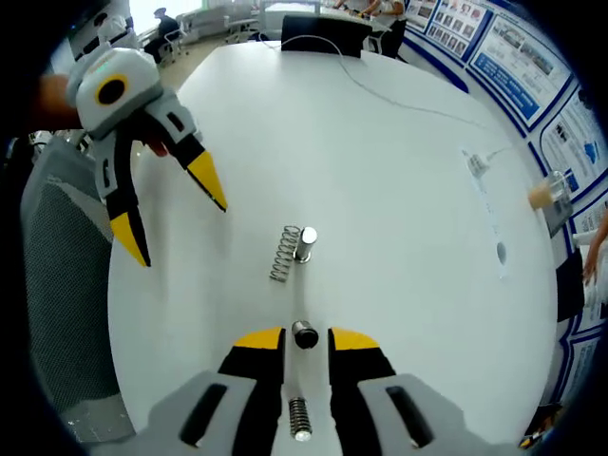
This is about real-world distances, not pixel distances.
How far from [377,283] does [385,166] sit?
0.504ft

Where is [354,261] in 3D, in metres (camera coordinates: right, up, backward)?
(0.047, -0.027, -0.196)

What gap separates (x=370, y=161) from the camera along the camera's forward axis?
0.798ft

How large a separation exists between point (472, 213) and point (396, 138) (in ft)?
0.58

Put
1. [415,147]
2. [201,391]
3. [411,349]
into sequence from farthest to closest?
[415,147], [411,349], [201,391]

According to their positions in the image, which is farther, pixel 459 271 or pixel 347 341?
pixel 459 271

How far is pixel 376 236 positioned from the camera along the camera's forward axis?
208 mm

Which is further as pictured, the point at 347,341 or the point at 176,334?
the point at 176,334

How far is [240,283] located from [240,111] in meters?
0.25

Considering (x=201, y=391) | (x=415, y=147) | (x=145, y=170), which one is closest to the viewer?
(x=201, y=391)

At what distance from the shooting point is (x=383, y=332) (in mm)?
174

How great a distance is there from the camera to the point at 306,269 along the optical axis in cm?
18.8

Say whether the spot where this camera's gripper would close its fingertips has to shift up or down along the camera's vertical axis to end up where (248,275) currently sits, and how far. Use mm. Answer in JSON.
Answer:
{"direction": "up", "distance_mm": 24}

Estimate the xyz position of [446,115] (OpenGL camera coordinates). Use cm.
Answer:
(35.1, 30.0, -34.5)

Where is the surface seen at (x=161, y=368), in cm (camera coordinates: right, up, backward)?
(-15.2, -14.0, -13.2)

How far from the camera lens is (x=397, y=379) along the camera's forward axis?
0.05 m

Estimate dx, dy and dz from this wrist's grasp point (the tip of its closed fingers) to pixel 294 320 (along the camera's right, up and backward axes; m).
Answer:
(-0.015, -0.017, -0.045)

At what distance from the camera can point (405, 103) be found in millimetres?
322

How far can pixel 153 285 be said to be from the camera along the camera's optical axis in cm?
16.1

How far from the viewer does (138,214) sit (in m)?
0.12

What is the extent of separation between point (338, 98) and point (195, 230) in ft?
1.01

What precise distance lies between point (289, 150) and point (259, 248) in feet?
0.42

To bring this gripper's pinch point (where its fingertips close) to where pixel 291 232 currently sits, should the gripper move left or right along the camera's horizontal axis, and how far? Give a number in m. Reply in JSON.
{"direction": "left", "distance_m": 0.020}

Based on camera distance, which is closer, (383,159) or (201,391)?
(201,391)

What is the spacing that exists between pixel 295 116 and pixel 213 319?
0.28 metres

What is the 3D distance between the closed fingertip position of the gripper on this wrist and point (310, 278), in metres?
0.06

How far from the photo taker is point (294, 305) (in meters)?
0.17
